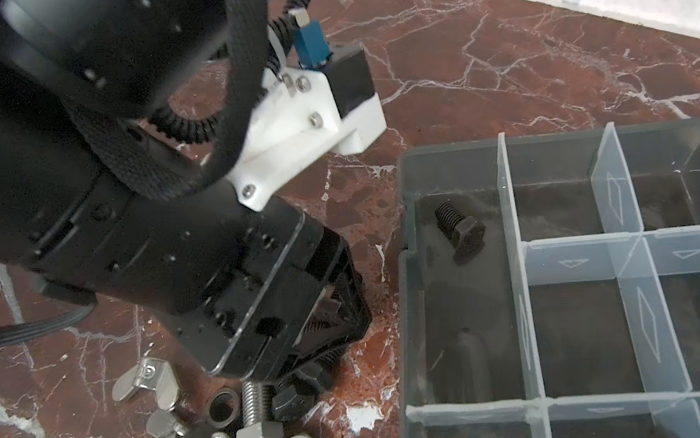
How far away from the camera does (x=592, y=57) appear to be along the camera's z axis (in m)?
0.333

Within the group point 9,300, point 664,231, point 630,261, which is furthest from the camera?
point 9,300

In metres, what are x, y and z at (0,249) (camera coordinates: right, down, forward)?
(-0.094, 0.007, 0.138)

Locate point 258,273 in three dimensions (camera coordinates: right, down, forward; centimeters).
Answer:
(-3.3, 1.9, 17.6)

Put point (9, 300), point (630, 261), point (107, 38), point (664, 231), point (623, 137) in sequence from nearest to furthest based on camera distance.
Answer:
point (107, 38), point (664, 231), point (630, 261), point (623, 137), point (9, 300)

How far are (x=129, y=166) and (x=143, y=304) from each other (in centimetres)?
5.2

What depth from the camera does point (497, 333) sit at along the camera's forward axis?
25.1cm

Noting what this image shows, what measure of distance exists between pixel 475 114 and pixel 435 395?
0.671ft

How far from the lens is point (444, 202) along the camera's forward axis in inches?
11.37

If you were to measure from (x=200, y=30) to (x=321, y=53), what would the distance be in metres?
0.089

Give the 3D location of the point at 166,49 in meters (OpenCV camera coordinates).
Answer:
(-0.047, -0.042, 0.122)

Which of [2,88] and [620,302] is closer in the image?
[2,88]

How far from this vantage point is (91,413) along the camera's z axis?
0.302 m

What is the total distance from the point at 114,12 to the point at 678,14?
0.441 meters

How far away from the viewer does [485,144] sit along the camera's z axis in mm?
265

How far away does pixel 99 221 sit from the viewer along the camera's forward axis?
0.486ft

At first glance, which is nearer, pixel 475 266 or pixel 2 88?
pixel 2 88

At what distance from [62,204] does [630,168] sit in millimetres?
305

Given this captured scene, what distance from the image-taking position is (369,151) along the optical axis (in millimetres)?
347

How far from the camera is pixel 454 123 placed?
0.338 meters

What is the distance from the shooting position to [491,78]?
35.0 cm

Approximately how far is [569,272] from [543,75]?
0.583 feet

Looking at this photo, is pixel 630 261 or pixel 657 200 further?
pixel 657 200
